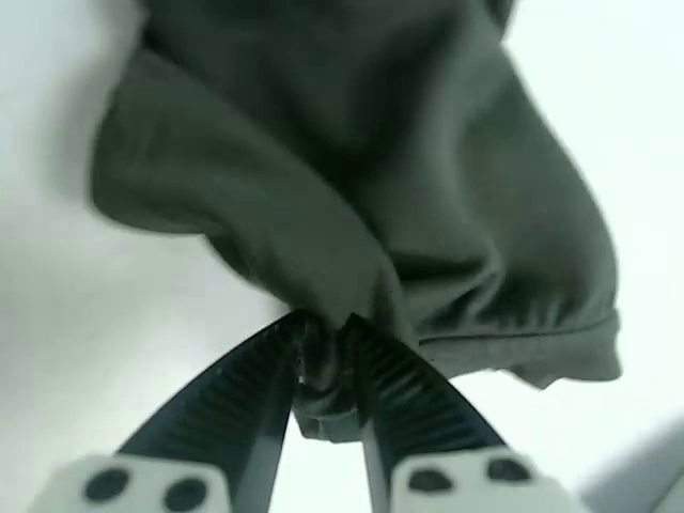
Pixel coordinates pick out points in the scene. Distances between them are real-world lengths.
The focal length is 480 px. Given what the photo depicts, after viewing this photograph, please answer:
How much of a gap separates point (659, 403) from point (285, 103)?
182mm

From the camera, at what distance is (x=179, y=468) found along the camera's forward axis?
0.073m

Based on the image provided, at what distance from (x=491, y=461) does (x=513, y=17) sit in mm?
146

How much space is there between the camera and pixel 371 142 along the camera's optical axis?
148 mm

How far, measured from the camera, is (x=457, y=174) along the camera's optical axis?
15.3cm

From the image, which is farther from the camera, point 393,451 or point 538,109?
point 538,109

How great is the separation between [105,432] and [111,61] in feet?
0.404

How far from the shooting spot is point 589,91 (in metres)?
0.170

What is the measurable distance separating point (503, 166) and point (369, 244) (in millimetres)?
53

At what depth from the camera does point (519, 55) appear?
0.544 ft

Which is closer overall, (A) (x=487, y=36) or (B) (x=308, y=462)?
(A) (x=487, y=36)

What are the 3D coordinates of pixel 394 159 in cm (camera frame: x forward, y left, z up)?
(14.5, -1.3, 2.9)

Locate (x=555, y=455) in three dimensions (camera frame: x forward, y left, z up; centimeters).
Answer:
(18.9, -7.9, -7.8)

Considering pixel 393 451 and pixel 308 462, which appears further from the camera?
pixel 308 462

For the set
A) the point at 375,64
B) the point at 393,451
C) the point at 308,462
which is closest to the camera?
the point at 393,451

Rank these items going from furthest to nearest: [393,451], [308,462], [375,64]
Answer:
[308,462] → [375,64] → [393,451]

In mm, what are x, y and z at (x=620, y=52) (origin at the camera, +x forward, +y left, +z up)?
(170, -94, 72)

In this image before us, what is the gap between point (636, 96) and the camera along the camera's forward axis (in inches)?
6.80

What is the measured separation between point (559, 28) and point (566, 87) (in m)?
0.020

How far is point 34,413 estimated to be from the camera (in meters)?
0.163

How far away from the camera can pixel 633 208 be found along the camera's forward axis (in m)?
0.178

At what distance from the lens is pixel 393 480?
7.4 centimetres
